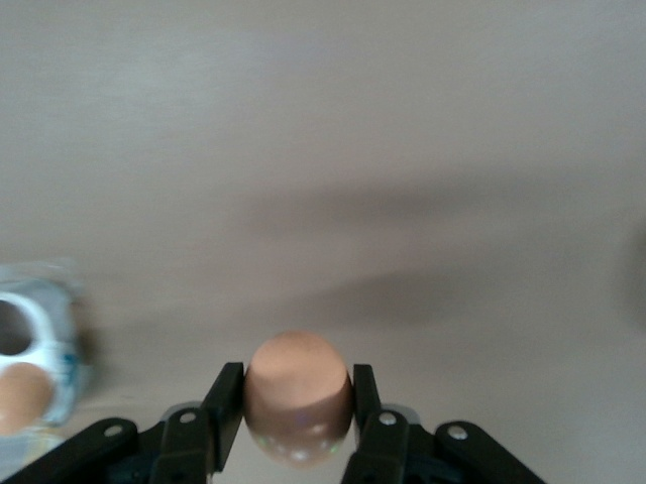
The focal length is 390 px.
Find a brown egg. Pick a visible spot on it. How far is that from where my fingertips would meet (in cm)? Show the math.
Where the fingertips would meet: pixel (299, 385), depth ~ 16.4 cm
Brown egg: pixel (25, 383), depth ~ 24.8 cm
Ahead = object depth - fingertip depth = 24.8 - 16.4 = 8.4 cm
Right of the fingertips ~ -18.1 cm
Down from the fingertips ~ 3.0 cm
Straight-line distance = sqrt(ahead**2 + right**2 + down**2) = sqrt(8.4**2 + (-18.1)**2 + 3.0**2) = 20.2 cm
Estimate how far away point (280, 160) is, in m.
0.27
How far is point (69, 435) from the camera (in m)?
0.31
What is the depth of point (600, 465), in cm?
36.3
